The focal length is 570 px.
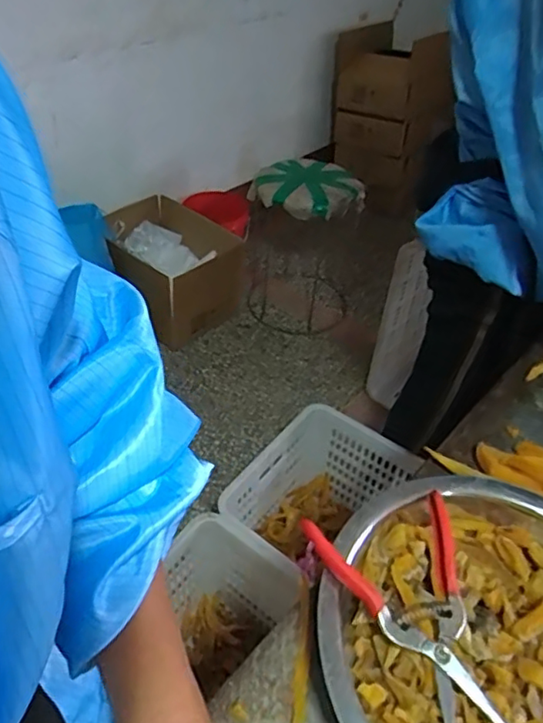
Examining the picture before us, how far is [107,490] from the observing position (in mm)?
302

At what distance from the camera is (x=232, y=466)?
153.6cm

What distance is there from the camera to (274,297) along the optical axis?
7.009ft

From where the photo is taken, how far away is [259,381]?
1.788 meters

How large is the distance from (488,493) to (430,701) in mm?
182

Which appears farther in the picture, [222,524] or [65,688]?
[222,524]

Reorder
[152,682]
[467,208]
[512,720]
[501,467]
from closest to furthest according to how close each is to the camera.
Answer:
[152,682], [512,720], [501,467], [467,208]

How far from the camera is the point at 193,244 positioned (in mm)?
1963

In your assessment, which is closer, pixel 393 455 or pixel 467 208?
pixel 467 208

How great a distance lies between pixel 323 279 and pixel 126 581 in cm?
190.6

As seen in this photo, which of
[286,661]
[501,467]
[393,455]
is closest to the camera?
[286,661]

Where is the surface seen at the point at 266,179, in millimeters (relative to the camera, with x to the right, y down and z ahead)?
(-19, -573, 1744)

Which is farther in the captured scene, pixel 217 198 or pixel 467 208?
pixel 217 198

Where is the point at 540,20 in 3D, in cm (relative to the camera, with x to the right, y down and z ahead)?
(28.0, -35.8, 58.6)

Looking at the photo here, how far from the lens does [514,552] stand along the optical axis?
52.5 cm

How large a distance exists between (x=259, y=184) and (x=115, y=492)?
1539mm

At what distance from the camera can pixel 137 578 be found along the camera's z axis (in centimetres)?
29.7

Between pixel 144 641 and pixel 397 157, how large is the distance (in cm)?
233.0

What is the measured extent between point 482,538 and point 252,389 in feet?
4.127

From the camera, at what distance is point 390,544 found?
1.704 ft

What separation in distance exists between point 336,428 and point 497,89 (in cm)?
80.4

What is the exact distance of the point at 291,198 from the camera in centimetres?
163.9

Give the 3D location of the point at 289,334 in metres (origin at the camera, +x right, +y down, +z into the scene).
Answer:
(0.056, -0.097, 1.938)
